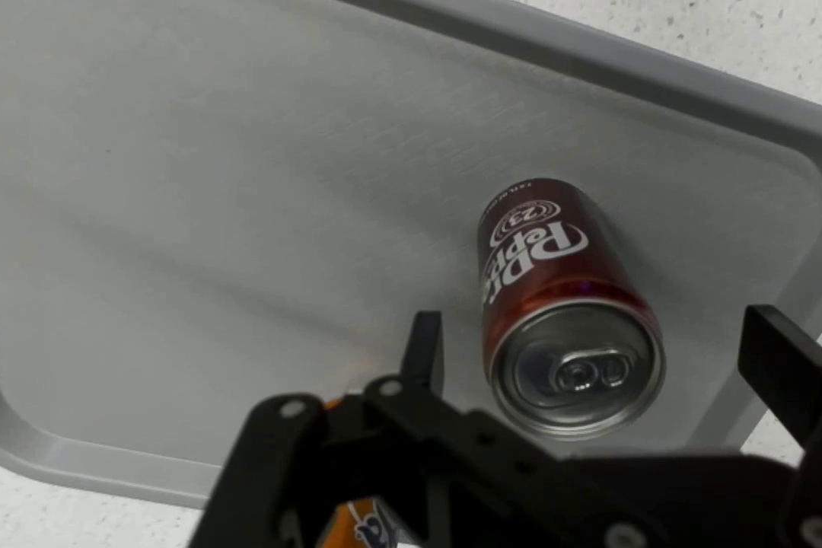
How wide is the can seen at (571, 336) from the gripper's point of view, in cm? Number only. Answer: 4.8
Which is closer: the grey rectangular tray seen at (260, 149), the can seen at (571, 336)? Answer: can
